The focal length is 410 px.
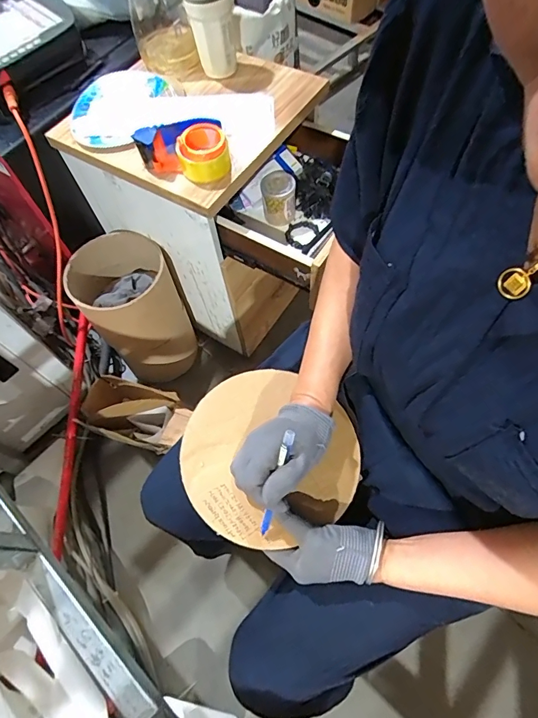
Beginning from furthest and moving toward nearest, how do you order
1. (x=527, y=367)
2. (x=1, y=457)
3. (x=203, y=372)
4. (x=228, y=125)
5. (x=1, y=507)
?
(x=203, y=372)
(x=1, y=457)
(x=228, y=125)
(x=1, y=507)
(x=527, y=367)

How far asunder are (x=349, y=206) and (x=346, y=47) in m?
1.815

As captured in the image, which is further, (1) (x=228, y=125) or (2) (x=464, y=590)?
(1) (x=228, y=125)

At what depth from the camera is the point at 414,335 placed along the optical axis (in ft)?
0.964

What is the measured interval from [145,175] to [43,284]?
0.642m

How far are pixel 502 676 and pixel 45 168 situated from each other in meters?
1.380

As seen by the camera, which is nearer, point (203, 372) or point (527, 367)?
point (527, 367)

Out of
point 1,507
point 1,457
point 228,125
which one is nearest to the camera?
point 1,507

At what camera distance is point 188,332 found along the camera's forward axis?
107.0 centimetres

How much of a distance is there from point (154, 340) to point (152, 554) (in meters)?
0.501

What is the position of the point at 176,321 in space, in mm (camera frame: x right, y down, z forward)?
(-220, -90, 986)

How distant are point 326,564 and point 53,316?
982mm

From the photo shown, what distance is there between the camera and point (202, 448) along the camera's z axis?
1.510 feet

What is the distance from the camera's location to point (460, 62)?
230 millimetres

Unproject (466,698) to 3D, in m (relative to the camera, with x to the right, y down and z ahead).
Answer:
(0.383, 0.658, 0.804)

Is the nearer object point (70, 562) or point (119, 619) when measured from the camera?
point (119, 619)

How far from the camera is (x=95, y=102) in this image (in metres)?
0.826

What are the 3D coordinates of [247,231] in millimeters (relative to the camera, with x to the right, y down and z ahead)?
(-40, -230, 752)

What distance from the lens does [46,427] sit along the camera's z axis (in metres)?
1.060

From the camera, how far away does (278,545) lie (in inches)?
16.41

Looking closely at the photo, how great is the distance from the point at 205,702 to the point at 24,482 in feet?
2.057

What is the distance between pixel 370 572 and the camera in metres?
0.396

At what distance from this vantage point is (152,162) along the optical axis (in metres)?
0.714
